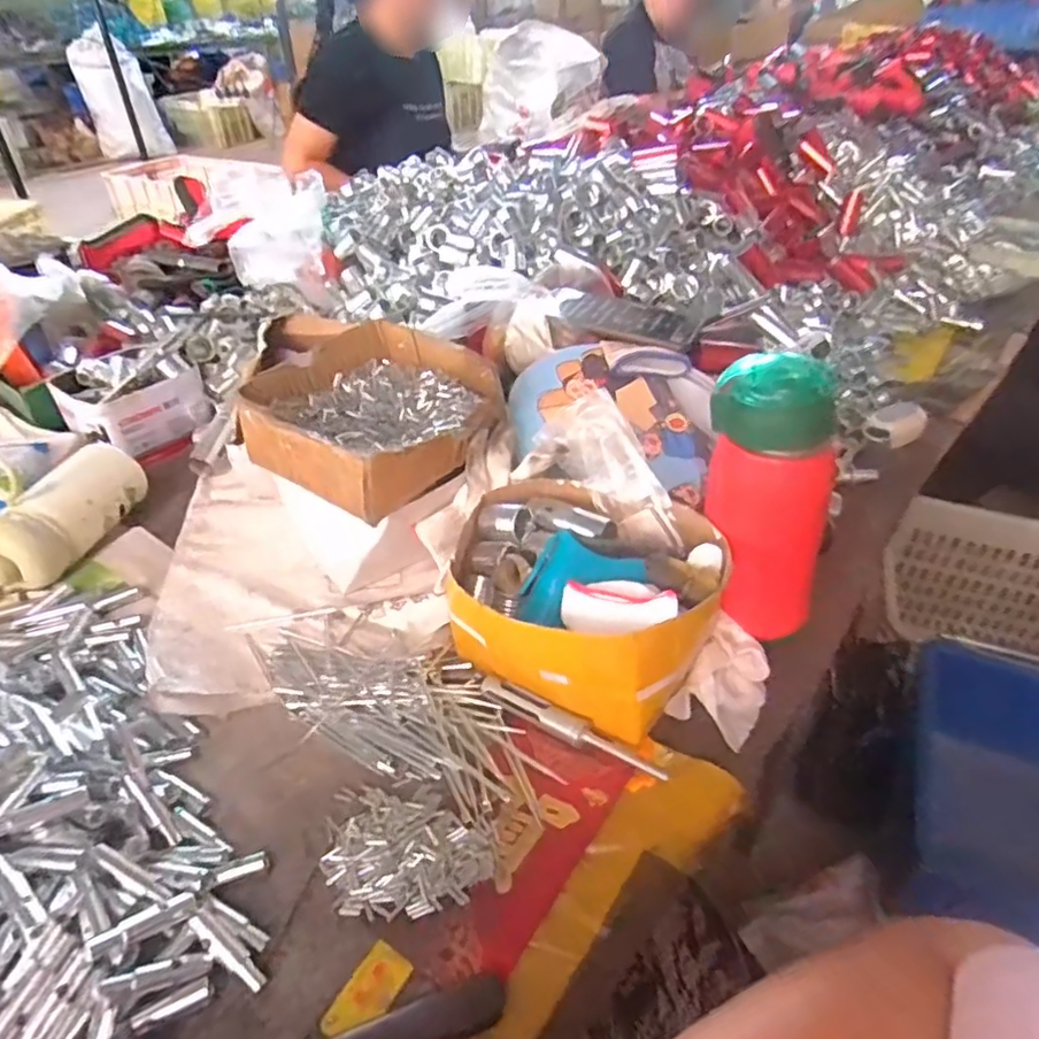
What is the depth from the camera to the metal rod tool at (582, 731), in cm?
44.4
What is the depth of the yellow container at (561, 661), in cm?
47.7
